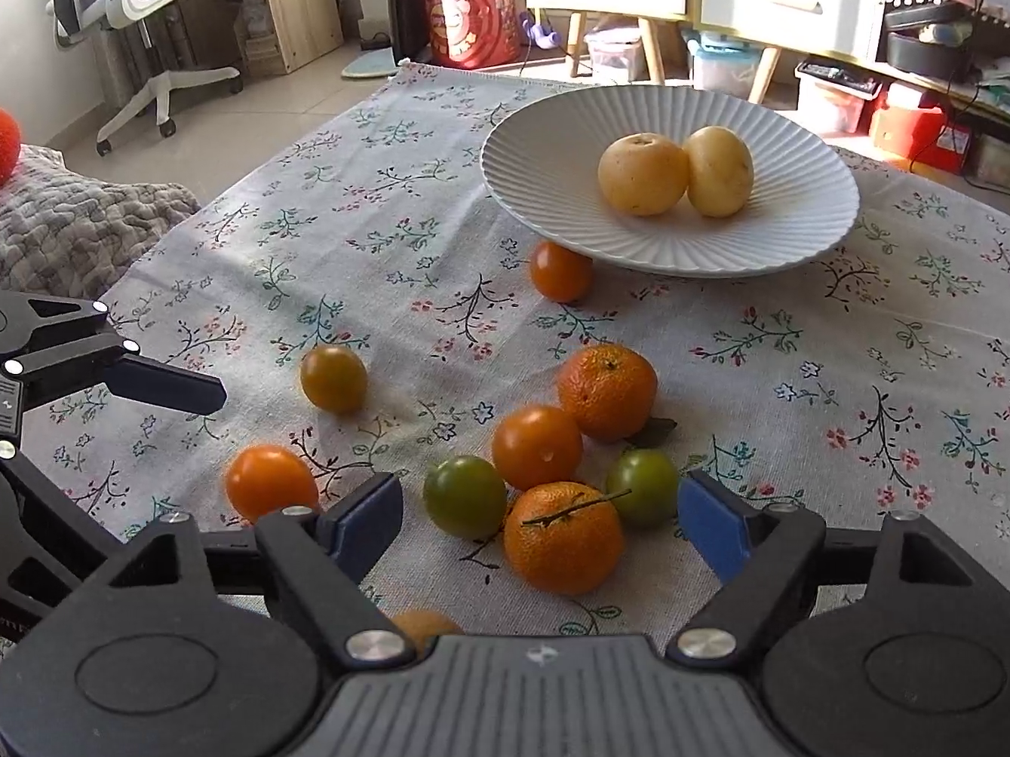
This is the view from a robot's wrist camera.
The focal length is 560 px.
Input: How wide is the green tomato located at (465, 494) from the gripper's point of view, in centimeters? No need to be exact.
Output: The real width of the green tomato located at (465, 494) is roughly 3 cm.
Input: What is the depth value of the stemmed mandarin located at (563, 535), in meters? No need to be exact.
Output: The stemmed mandarin located at (563, 535) is at a depth of 0.17 m.
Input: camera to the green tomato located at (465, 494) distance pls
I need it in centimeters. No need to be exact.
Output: The green tomato located at (465, 494) sits 18 cm from the camera.
